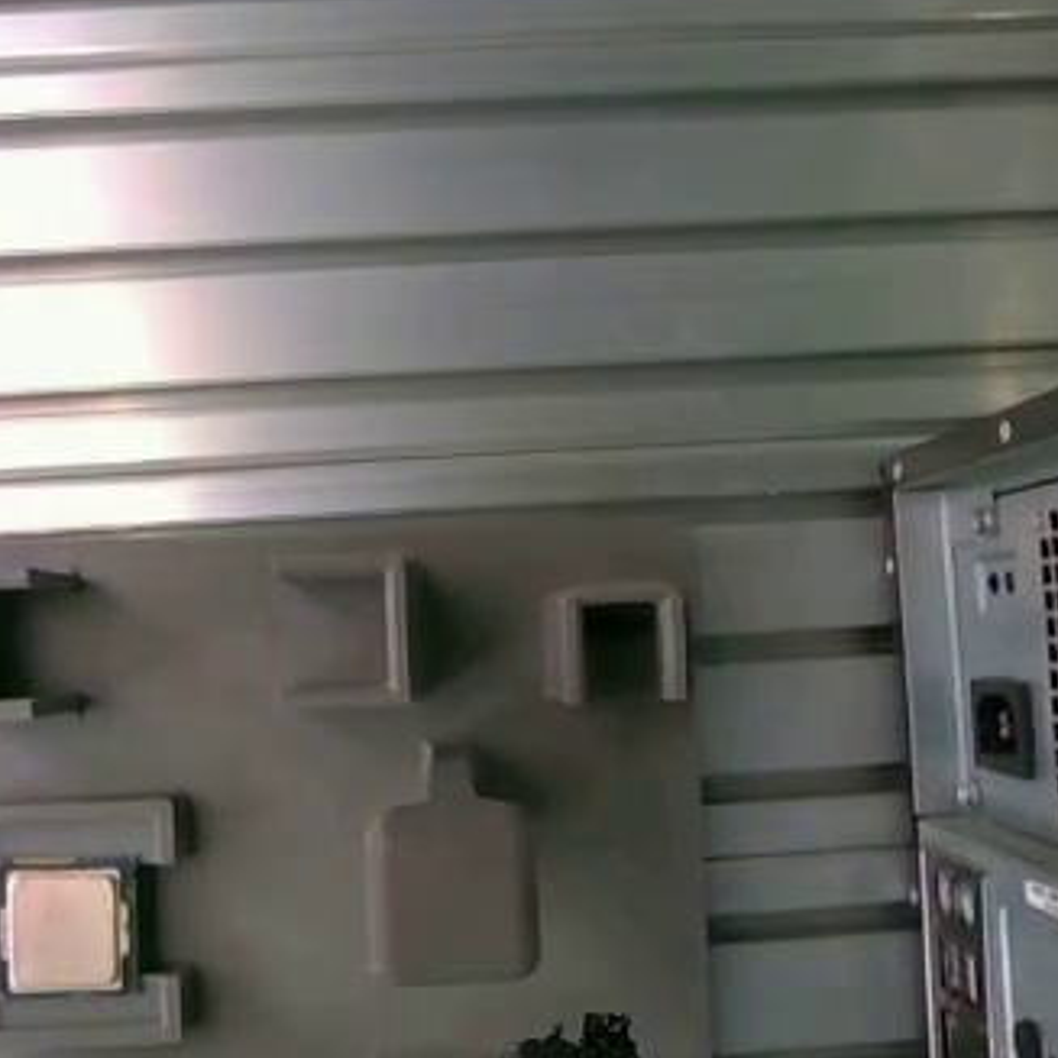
Say the grey moulded tray at (250, 930) is blown leftward. Does it drift toward the edge or the middle of the image?
the edge
From the viewpoint of someone looking out from the camera, is the grey moulded tray at (250, 930) on their right or left?
left
